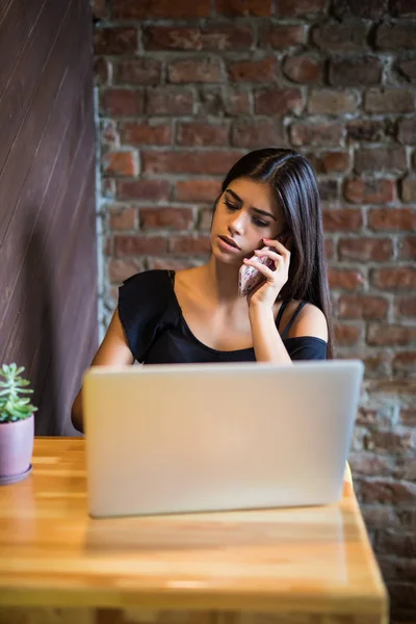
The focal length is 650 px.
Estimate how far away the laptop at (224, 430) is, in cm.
83.5
